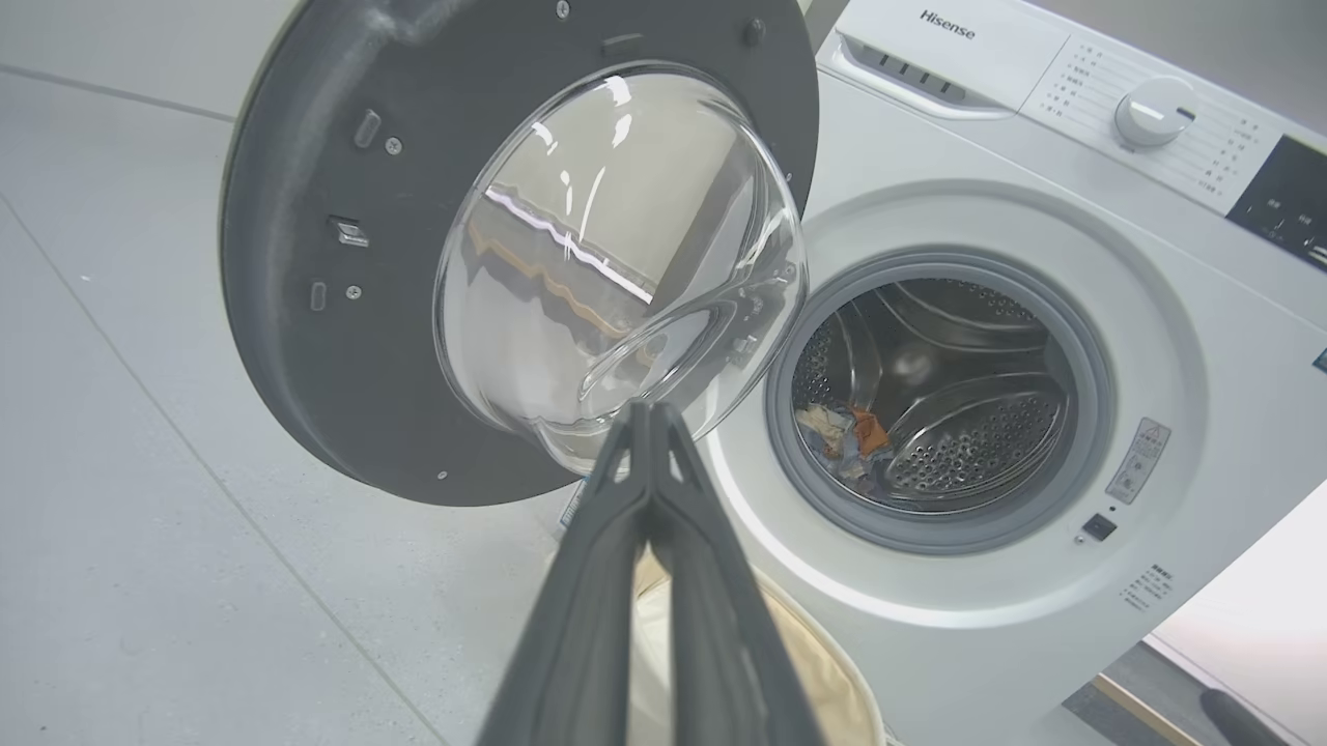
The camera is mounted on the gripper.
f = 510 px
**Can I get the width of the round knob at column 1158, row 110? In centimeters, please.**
Maybe 7.2 centimeters.

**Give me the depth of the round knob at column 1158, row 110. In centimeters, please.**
Roughly 42.8 centimeters.

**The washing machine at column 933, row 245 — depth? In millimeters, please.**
I'd say 524 millimeters.

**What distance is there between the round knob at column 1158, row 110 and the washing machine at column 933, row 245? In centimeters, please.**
Looks like 21.5 centimeters.

